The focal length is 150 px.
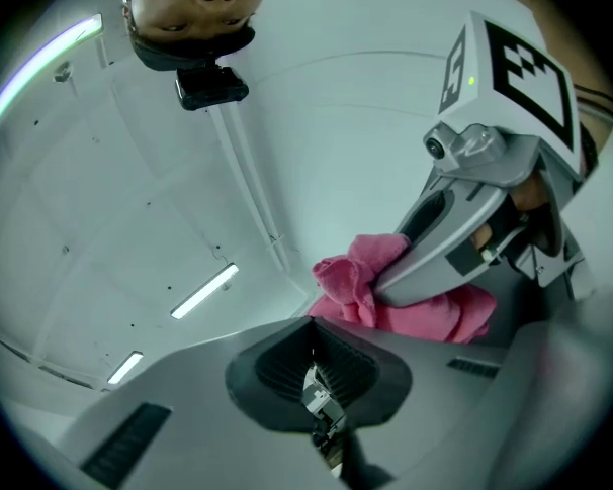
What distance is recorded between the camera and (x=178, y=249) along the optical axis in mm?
1733

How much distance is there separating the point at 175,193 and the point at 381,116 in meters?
2.111

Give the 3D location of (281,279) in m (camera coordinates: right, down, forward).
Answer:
(-0.496, 0.690, 2.995)

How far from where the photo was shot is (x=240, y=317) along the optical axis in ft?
9.308

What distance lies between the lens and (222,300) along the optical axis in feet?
8.419

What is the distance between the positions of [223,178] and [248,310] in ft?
8.281

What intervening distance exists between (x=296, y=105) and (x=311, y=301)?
107.77 inches

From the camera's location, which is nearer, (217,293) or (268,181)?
(268,181)

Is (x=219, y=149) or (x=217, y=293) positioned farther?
(x=217, y=293)

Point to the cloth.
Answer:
(359,278)

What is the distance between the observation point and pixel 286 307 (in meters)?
2.787

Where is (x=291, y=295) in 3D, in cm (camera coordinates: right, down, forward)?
(-28.0, 96.8, 282.8)

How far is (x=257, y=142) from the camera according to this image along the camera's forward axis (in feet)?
5.205

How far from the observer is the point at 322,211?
1.671 meters

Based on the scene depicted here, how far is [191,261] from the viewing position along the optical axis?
1.954 metres

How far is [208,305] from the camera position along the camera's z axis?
2.386m

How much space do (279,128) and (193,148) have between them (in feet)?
3.370

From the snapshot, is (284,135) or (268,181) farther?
(268,181)
